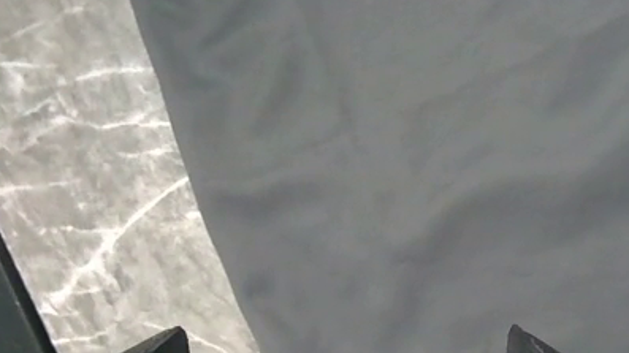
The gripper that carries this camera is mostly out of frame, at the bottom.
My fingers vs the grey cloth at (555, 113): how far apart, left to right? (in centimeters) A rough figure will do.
right by 9 cm
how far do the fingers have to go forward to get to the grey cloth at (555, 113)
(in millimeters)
roughly 154 mm
